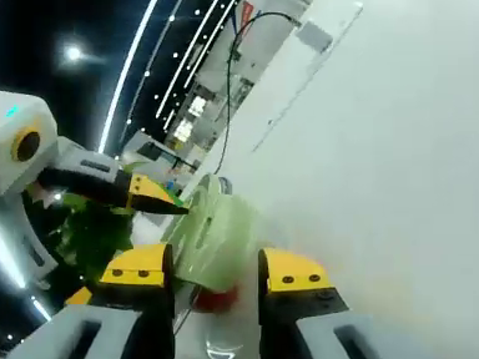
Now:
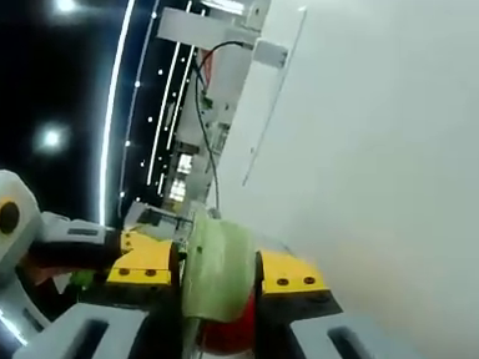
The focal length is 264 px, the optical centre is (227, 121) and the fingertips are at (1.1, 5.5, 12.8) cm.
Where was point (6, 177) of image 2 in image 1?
[36, 107]
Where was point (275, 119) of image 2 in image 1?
[301, 101]
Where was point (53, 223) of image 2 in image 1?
[67, 151]
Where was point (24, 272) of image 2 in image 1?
[28, 195]
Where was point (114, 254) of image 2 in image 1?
[119, 195]
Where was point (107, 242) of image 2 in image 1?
[117, 182]
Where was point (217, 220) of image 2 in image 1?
[228, 195]
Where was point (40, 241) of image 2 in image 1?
[52, 167]
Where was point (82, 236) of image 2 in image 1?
[95, 170]
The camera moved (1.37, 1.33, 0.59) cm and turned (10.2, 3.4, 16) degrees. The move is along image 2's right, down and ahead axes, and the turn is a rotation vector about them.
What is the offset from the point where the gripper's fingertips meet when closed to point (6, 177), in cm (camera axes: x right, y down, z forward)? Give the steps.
Match in image 1: (36, 107)
Lens distortion: too large to triangulate
Estimated depth ≈ 13.6 cm
Right of the camera ≈ -15.7 cm
Down from the camera ≈ 4.0 cm
From the fingertips = (right, down, depth) − fingertips = (-15.7, 4.0, 13.6) − (1.1, 5.5, 12.8) = (-16.8, -1.5, 0.8) cm
Is that point where the fingertips would close? no
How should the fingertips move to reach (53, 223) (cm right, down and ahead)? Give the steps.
Match in image 1: (67, 151)
Lens distortion: too large to triangulate
Estimated depth ≈ 17.6 cm
Right of the camera ≈ -14.8 cm
Down from the camera ≈ 8.7 cm
From the fingertips = (right, down, depth) − fingertips = (-14.8, 8.7, 17.6) − (1.1, 5.5, 12.8) = (-15.9, 3.2, 4.8) cm
Is that point where the fingertips would close? no
